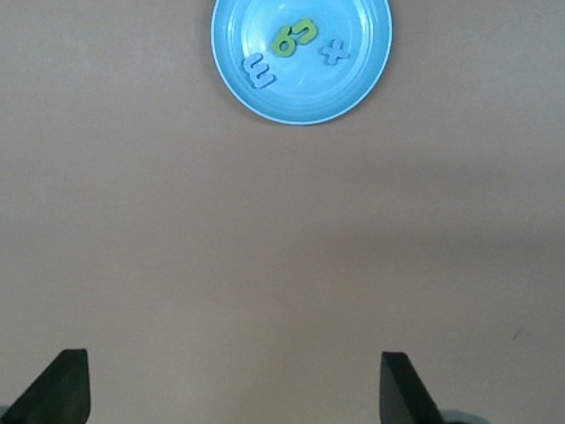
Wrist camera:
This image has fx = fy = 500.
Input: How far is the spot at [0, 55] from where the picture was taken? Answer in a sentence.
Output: The z-distance from the camera to the spot at [0, 55] is 57 cm.
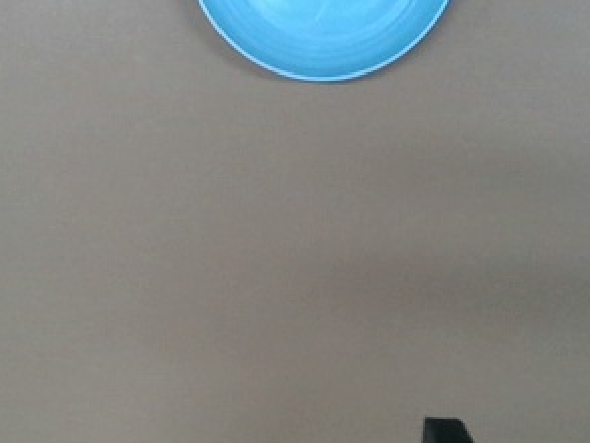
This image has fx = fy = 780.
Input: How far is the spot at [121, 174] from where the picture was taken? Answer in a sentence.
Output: The z-distance from the camera to the spot at [121, 174] is 61 cm.
